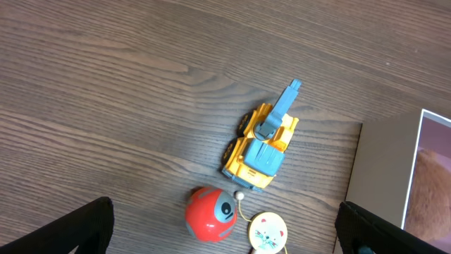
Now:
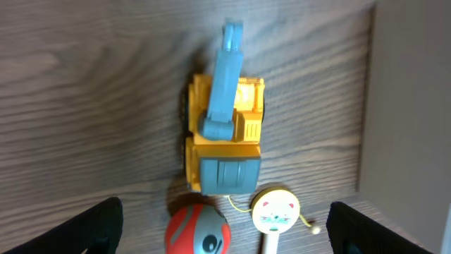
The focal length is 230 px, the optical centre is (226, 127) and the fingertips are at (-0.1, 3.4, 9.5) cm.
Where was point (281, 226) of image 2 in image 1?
[268, 248]
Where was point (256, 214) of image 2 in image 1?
[253, 227]
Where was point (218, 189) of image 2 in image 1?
[256, 160]
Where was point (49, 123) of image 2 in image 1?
[161, 97]
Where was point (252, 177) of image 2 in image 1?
[277, 162]
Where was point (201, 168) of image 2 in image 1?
[250, 144]
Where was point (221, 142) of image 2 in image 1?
[264, 139]
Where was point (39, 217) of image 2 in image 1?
[109, 149]
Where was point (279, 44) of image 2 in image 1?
[305, 119]
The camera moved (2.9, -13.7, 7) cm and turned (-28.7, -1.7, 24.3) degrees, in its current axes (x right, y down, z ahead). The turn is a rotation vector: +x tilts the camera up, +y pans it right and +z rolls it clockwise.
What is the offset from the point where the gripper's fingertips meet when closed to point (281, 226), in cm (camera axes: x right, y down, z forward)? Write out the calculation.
Same point in image 1: (268, 248)
Lens distortion: small
Without the rotation = (268, 248) rotated by (28.7, 1.7, -24.3) degrees = (290, 101)
Disparity in y = 101 − 226 = -125 px
Pixels from centre = 101 − 127 = -26 px
Depth = (focal length × move down − pixels from centre × move ahead) / disparity = (230 × (-13.7) − (-26) × 7) / (-125) = (-3151 − (-182)) / (-125) = -2969 / (-125) = 23.8 cm
Right of the camera = (x − centre x) × depth / focal length = (281 − 226) × 23.8 / 230 = 5.7 cm
Down from the camera = (y − centre y) × depth / focal length = (226 − 127) × 23.8 / 230 = 10.2 cm
Offset = (right, down, depth) − fingertips = (5.7, 10.2, 23.8) − (-0.1, 3.4, 9.5) = (5.8, 6.8, 14.3) cm
Between the fingers? no
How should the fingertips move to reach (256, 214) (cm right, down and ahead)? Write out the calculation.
Same point in image 1: (253, 227)
Lens distortion: small
Without the rotation = (253, 227) rotated by (28.7, 1.7, -24.3) degrees = (271, 90)
Disparity in y = 90 − 214 = -124 px
Pixels from centre = 90 − 127 = -37 px
Depth = (focal length × move down − pixels from centre × move ahead) / disparity = (230 × (-13.7) − (-37) × 7) / (-124) = (-3151 − (-259)) / (-124) = -2892 / (-124) = 23.3 cm
Right of the camera = (x − centre x) × depth / focal length = (256 − 226) × 23.3 / 230 = 3.0 cm
Down from the camera = (y − centre y) × depth / focal length = (214 − 127) × 23.3 / 230 = 8.8 cm
Offset = (right, down, depth) − fingertips = (3.0, 8.8, 23.3) − (-0.1, 3.4, 9.5) = (3.1, 5.4, 13.8) cm
Between the fingers? no
